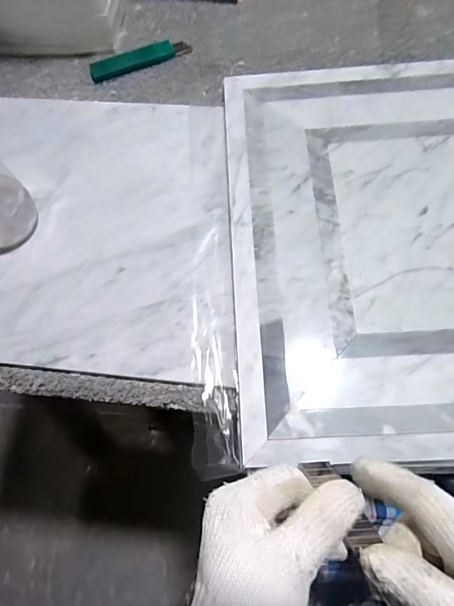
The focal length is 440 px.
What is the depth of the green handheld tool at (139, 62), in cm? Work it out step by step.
Edge pixels: (90, 75), (187, 43)
Actual span across the line of sight ≈ 12.0 cm
Span in pixels = √((187 - 90)² + (75 - 43)²) = 102 px
Depth = focal length × actual span / span in pixels = 440 × 12.0 / 102 = 51.8 cm
